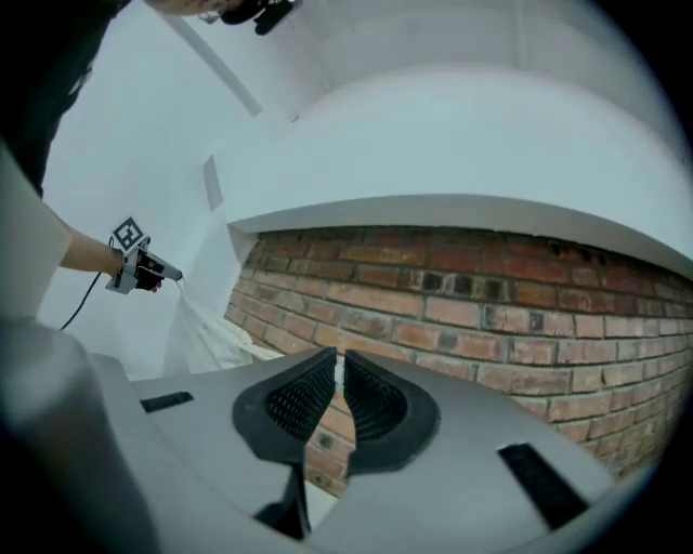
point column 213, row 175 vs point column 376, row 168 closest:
point column 376, row 168
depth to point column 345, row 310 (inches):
15.4
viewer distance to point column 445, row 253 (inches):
13.5
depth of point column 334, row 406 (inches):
11.9
